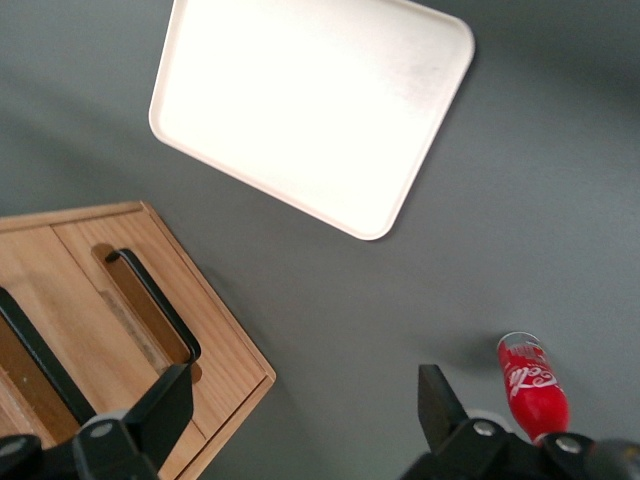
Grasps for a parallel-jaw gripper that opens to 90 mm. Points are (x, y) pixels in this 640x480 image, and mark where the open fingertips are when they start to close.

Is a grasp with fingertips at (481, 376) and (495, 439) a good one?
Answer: No

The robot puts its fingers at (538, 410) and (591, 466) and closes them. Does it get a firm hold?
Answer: No

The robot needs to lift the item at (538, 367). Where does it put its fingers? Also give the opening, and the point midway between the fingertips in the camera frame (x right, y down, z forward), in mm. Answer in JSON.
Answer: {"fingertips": [[488, 407], [590, 397]], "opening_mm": 89, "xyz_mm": [202, 154, 363]}

